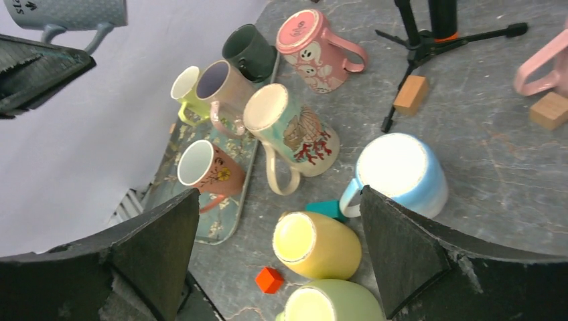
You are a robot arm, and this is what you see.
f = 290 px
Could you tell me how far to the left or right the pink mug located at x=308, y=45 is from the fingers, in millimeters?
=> 40 millimeters right.
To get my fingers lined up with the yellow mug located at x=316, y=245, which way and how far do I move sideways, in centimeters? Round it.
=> 4 centimeters right.
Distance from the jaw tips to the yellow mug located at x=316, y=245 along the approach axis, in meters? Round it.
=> About 0.04 meters.
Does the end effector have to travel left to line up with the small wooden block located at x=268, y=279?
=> Yes.
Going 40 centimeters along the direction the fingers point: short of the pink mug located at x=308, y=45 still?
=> No.
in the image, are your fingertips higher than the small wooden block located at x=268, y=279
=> Yes.
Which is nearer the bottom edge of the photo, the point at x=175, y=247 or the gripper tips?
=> The point at x=175, y=247.
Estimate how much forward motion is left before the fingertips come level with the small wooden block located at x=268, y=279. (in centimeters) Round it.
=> About 5 centimeters.
